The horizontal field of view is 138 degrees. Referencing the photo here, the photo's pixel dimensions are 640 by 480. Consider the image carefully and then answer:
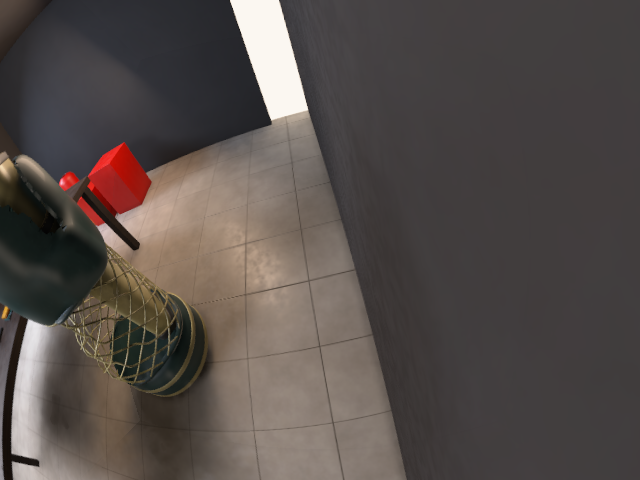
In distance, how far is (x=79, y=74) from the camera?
146.2 cm

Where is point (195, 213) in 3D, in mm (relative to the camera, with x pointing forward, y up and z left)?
(1871, 202, 949)

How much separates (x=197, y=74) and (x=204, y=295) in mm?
1942

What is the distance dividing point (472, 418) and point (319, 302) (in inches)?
45.09

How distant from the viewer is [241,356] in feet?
3.781

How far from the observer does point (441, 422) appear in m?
0.205

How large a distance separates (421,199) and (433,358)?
14.8 cm

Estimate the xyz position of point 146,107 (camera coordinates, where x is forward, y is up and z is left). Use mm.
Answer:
(2006, 1306, 1710)

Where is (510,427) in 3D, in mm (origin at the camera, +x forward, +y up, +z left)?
(83, -91, -93)

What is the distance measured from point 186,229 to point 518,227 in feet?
6.579

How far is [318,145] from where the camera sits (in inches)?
81.52

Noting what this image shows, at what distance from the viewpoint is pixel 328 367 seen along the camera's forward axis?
1.057 meters

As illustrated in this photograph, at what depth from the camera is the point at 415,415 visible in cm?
35.2

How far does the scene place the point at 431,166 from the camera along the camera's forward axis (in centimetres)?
13.7

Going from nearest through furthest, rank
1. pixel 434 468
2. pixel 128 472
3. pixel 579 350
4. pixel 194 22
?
pixel 579 350
pixel 434 468
pixel 128 472
pixel 194 22

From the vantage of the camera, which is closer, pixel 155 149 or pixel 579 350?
pixel 579 350

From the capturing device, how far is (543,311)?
65 millimetres

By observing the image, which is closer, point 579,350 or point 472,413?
point 579,350

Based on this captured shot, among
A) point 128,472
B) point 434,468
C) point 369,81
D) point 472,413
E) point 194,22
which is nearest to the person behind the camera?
point 472,413

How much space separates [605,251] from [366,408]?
1.120 m

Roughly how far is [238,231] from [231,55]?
1.596 meters

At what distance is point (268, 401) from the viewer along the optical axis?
100.2cm

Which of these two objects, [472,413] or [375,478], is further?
[375,478]
